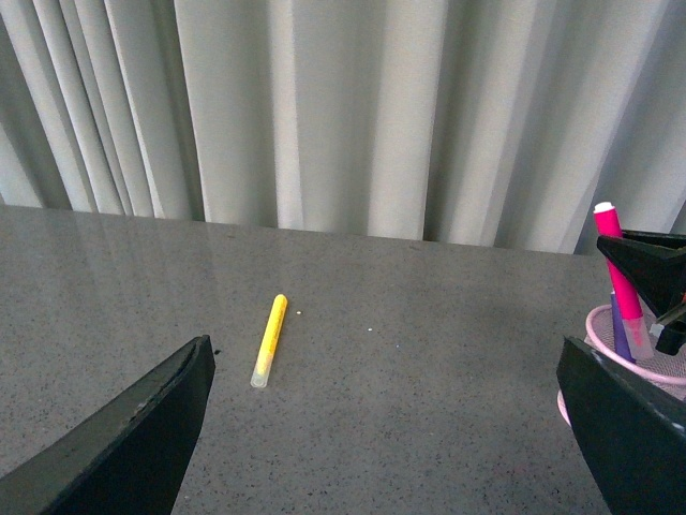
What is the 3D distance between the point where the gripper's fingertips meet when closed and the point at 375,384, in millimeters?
330

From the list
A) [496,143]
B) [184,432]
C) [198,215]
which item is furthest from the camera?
[198,215]

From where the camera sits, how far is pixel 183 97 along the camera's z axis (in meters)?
0.618

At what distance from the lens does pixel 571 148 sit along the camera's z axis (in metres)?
0.576

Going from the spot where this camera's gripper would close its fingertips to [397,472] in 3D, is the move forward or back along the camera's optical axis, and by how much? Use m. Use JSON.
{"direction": "forward", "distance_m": 0.237}

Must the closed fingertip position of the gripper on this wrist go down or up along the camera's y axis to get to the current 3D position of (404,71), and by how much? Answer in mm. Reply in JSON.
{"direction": "up", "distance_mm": 266}

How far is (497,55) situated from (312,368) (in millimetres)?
434

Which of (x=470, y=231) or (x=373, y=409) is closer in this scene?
(x=373, y=409)

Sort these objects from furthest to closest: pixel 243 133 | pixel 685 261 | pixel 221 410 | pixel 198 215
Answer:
pixel 198 215 → pixel 243 133 → pixel 221 410 → pixel 685 261

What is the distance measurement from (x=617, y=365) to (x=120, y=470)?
9.5cm

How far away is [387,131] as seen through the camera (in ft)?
1.941

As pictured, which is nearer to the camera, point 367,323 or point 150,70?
point 367,323

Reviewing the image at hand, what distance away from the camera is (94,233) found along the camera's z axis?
0.656 m

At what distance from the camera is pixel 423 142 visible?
585mm

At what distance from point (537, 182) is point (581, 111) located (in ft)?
0.388

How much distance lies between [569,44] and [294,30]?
1.141 feet

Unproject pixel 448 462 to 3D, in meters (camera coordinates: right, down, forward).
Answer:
(0.087, 0.163, 0.348)

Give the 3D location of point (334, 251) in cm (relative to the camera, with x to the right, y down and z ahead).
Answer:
(-1.1, -1.8, 63.7)

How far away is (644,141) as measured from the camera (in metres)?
0.582

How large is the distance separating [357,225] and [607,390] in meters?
0.634

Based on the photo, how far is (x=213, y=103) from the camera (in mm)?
590

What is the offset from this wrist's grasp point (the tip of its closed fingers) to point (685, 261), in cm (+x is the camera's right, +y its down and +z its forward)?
(20.8, -2.3, 16.7)

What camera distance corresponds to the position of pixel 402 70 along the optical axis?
54.3 cm

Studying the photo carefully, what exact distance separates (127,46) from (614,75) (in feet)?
1.991

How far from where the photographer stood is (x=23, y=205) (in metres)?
0.735

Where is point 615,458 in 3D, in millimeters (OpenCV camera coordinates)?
(52, 37, 81)
